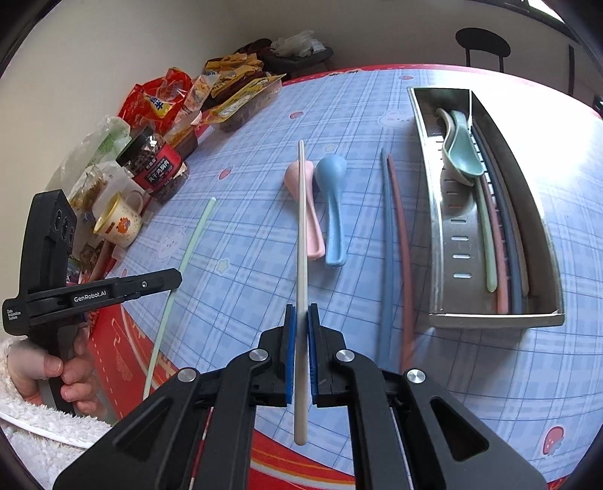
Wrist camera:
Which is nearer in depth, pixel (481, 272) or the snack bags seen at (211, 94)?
pixel (481, 272)
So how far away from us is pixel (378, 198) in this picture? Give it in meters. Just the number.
0.204
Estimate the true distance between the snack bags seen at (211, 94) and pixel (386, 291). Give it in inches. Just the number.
36.3
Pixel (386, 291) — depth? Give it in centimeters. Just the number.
16.0
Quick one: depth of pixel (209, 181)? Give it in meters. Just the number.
0.355
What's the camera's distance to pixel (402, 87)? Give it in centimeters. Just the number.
29.2
